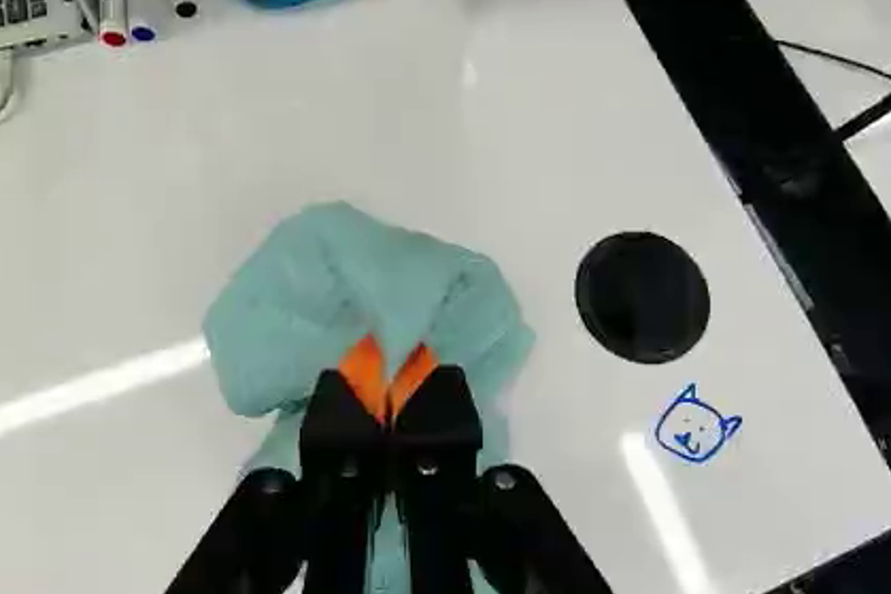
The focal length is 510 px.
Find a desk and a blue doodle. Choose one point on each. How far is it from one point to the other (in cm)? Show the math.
Desk: pixel (56, 245), depth: about 35.1 cm
Blue doodle: pixel (696, 424), depth: about 32.1 cm
Difference in the image plane: about 43.9 cm
Depth difference = 35.1 - 32.1 = 3.0 cm
Straight-line distance = sqrt(difference in the image plane^2 + depth difference^2) = sqrt(43.9^2 + 3.0^2) = 44.0 cm
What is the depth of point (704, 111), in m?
0.382
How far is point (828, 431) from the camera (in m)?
0.319
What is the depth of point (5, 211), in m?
0.357
